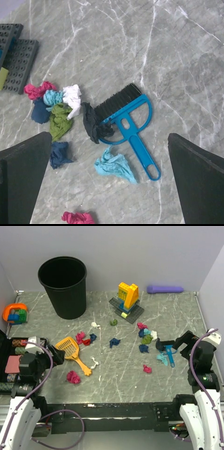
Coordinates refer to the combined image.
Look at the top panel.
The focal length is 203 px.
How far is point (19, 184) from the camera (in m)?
0.102
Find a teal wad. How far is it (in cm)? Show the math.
Pixel: (115, 165)
Edges: (101, 157), (137, 182)
Size in pixels = sqrt((137 - 101)**2 + (182 - 157)**2) = 44 px
Real size ~ 6.5 cm
Distance = focal length * real size / size in pixels = 203 * 6.5 / 44 = 30.0 cm
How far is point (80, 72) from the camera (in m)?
0.401
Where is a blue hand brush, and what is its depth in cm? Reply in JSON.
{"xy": [127, 123], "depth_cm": 33.7}
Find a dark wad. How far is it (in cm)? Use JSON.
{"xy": [93, 122], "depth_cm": 33.9}
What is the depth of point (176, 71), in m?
0.331
